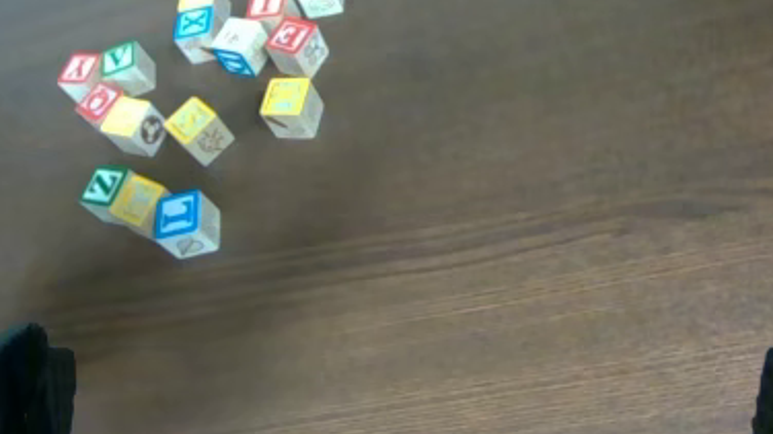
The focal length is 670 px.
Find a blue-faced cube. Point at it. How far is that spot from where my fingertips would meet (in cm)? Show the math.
Where the fingertips would meet: pixel (379, 366), depth ≈ 9.5 cm
Blue-faced cube: pixel (188, 225), depth ≈ 41.5 cm
Ahead = object depth − fingertip depth = 41.5 − 9.5 = 32.0 cm
Right of the fingertips ≈ -12.0 cm
Down from the fingertips ≈ 3.0 cm
Distance = √(ahead² + right² + down²) = √(32.0² + (-12.0)² + 3.0²) = 34.3 cm
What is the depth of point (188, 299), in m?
0.421
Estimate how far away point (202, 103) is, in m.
0.467
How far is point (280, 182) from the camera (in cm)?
45.2
